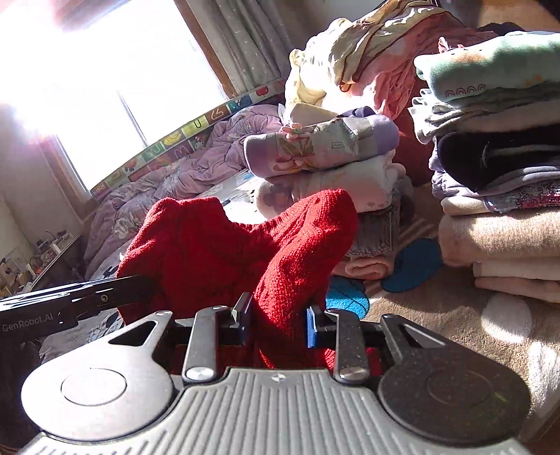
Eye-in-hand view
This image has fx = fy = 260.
**Question:** Depth to point x=55, y=268, please.
**Answer:** Around 1.59 metres.

**Question:** Depth to point x=328, y=152, please.
**Answer:** Around 0.33 metres.

**Question:** Depth to point x=373, y=84, please.
**Answer:** Around 0.45 metres.

